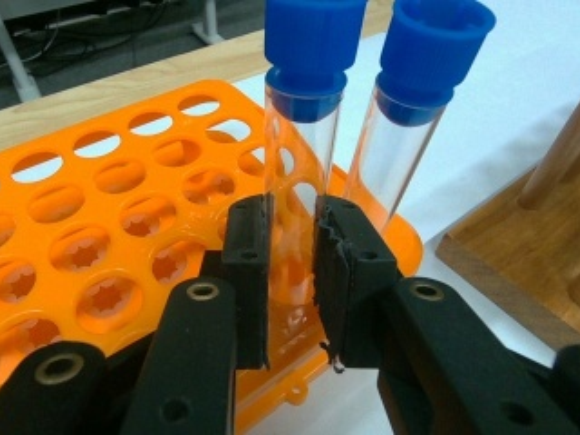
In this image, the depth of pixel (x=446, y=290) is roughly 7.3 cm.
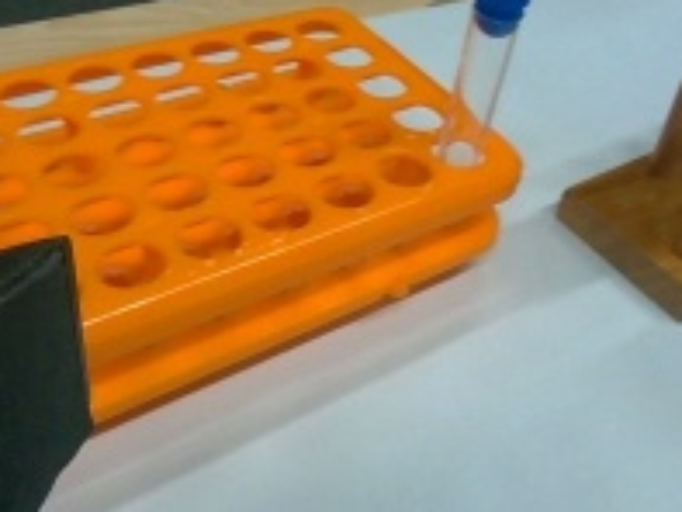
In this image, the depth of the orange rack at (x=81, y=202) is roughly 21.8 cm.
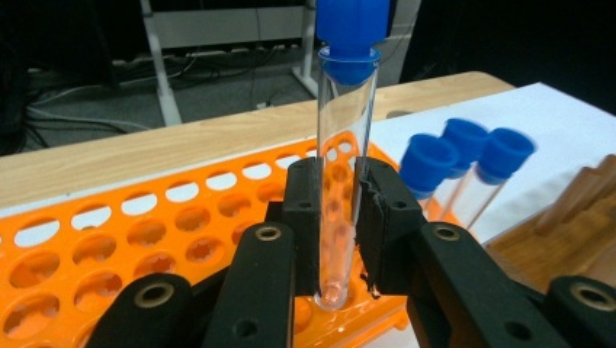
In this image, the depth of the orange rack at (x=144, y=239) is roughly 16.2 cm.
